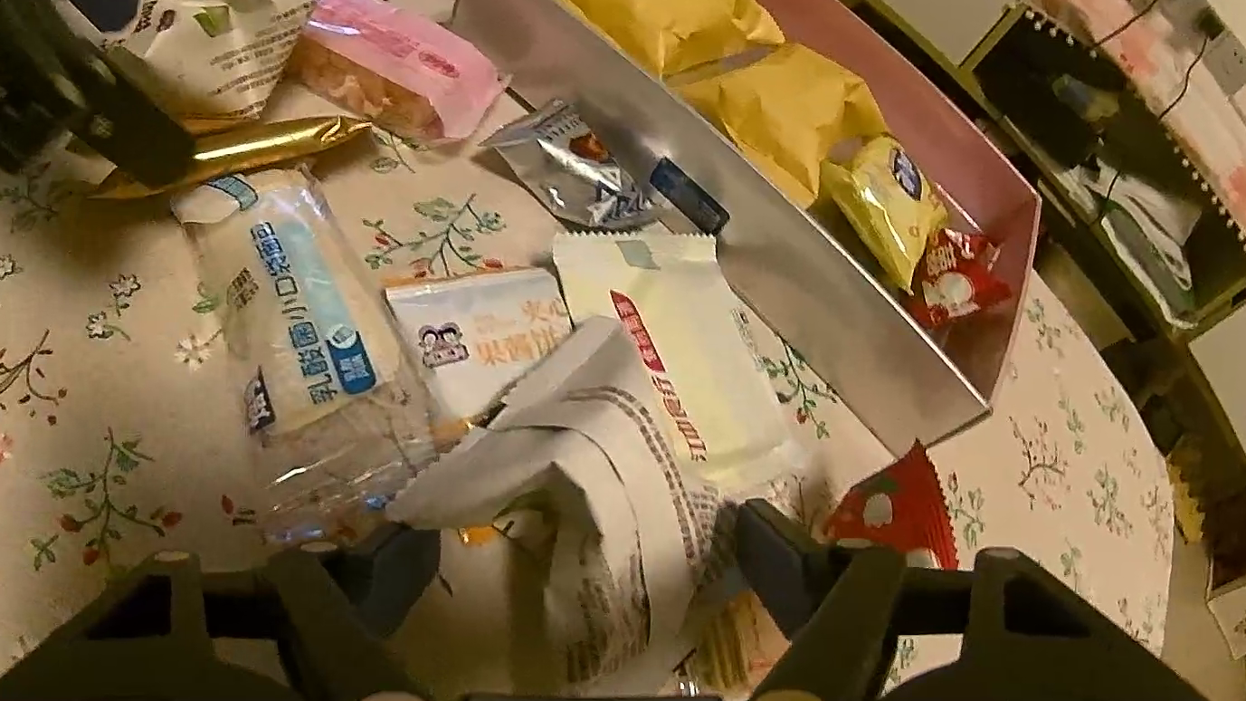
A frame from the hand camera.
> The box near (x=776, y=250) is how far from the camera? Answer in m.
0.222 m
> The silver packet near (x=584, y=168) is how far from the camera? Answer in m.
0.220 m
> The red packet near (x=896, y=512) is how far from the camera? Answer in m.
0.167 m
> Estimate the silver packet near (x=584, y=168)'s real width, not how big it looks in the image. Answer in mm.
28 mm
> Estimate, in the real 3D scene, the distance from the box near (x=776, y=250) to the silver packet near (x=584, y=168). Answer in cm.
7.1 cm
